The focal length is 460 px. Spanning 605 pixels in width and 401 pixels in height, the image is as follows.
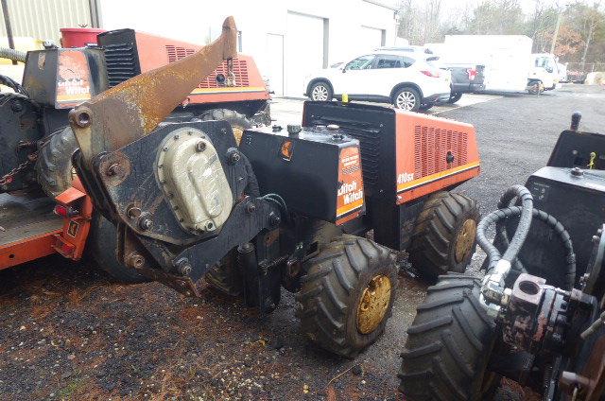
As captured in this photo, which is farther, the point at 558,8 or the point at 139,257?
the point at 558,8

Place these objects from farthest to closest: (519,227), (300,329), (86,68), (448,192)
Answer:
(86,68)
(448,192)
(300,329)
(519,227)

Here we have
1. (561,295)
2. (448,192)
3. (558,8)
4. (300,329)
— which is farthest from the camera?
(558,8)

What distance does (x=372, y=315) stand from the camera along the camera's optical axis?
3.06m

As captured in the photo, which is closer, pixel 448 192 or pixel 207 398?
pixel 207 398

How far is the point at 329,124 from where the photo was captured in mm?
3723

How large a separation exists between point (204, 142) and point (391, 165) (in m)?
1.61

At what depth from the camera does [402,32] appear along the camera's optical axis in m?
55.7

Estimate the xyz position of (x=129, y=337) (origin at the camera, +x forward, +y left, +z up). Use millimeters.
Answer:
(3248, 1236, -973)

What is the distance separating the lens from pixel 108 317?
3484 mm

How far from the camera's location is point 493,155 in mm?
9562

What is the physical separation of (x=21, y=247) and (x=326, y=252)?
90.9 inches

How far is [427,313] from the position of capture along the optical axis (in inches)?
89.1

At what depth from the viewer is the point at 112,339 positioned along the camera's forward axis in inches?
127

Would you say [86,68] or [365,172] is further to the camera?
[86,68]

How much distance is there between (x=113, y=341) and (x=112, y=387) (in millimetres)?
481

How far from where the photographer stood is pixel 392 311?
3684 mm

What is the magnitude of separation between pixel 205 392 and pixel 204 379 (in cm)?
12

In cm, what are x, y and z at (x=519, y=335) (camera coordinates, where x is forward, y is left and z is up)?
(170, -81, -50)

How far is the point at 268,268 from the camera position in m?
3.10

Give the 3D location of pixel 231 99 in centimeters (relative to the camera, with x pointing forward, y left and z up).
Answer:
(623, 98, 138)

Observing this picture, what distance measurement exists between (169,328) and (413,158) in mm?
2235

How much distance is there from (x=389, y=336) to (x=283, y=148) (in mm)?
1580
